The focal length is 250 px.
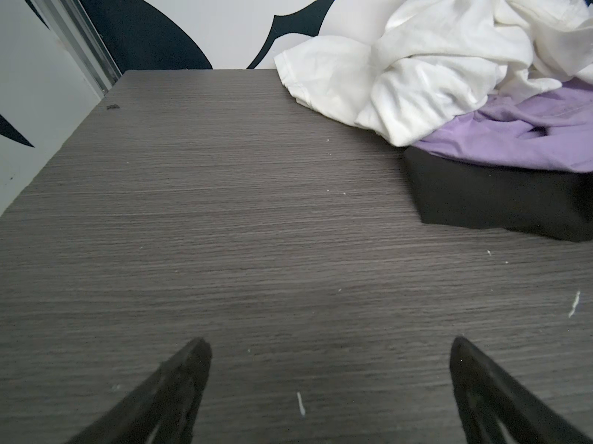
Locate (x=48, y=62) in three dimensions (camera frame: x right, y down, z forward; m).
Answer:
(-0.306, -0.187, 0.340)

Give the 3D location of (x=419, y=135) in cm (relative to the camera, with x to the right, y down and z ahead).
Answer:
(10.0, -6.5, 19.0)

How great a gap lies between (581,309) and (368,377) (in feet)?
0.494

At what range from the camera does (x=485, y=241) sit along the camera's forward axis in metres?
0.180

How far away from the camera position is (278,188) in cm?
23.0

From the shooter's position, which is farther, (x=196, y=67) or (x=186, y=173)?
(x=196, y=67)

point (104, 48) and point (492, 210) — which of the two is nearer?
point (492, 210)

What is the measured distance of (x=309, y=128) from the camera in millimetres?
282

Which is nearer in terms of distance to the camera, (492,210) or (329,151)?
(492,210)

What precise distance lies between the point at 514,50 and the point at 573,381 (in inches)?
8.18

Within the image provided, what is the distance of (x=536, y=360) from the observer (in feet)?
0.440

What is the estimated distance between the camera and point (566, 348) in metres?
0.136

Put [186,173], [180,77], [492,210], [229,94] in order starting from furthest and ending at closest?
[180,77] → [229,94] → [186,173] → [492,210]

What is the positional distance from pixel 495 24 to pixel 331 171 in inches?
6.66

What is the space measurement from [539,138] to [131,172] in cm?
36.2

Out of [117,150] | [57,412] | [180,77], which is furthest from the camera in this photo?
[180,77]

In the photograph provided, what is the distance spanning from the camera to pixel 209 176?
0.246 metres

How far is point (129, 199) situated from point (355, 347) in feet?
0.721

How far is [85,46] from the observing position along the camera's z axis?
1.232 feet

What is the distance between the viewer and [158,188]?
24.1cm

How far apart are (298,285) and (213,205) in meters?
0.103

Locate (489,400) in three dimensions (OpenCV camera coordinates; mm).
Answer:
(56, 49, 68)

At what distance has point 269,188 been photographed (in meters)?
0.231
